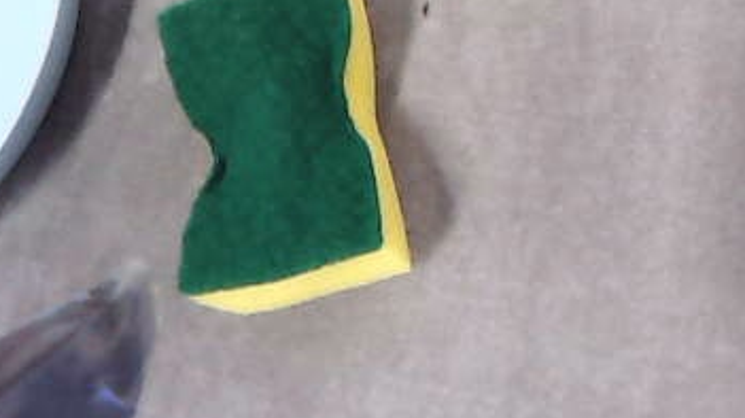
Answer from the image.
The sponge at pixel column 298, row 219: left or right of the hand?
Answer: left
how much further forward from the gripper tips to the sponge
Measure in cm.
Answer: 13.1
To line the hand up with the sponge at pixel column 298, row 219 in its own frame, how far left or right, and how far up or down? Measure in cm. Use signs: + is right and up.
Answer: (-5.1, -5.7)
